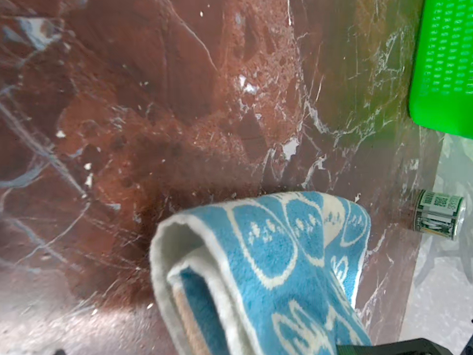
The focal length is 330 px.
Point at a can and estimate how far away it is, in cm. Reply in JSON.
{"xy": [437, 217], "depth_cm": 55.6}
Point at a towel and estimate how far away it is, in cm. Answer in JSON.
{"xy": [257, 263], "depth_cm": 14.5}
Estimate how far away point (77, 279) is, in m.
0.138
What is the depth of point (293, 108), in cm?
23.5
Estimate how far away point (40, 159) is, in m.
0.119
